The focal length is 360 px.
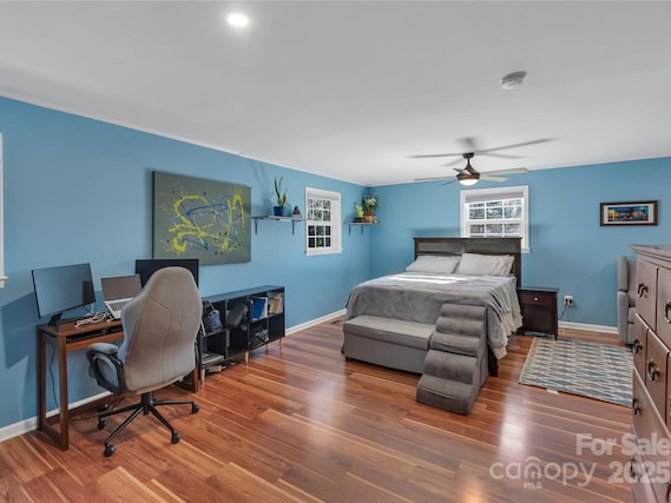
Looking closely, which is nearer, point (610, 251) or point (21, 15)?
point (21, 15)

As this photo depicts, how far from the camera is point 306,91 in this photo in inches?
95.9

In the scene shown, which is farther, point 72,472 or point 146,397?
point 146,397

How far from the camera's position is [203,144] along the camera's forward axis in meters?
3.66

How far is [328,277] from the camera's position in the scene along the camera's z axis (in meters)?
5.66

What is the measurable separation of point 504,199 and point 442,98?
11.2ft

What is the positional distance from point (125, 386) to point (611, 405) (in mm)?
3511

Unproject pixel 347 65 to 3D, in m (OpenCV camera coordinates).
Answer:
(0.07, -1.09, 2.09)

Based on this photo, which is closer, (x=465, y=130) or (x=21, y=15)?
(x=21, y=15)

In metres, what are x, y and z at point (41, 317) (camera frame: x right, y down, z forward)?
(-2.09, 0.47, 2.45)

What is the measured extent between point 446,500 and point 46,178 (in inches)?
130

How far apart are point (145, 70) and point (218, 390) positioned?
2528 millimetres

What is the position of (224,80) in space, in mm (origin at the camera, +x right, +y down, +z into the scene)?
(-711, -1092, 2253)

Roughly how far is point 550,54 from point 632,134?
2321 mm

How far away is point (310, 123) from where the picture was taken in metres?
3.11

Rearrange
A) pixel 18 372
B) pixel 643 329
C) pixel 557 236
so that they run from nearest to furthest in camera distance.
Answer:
pixel 643 329 < pixel 18 372 < pixel 557 236

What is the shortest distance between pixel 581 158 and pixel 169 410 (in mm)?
5333

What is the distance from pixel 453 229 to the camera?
5.90 meters

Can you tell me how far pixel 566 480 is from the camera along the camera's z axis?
6.66 ft

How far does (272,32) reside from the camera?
1.73 metres

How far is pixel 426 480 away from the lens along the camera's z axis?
2.00m

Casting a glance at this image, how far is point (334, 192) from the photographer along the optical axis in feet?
19.0

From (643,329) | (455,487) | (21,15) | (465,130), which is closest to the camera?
(643,329)
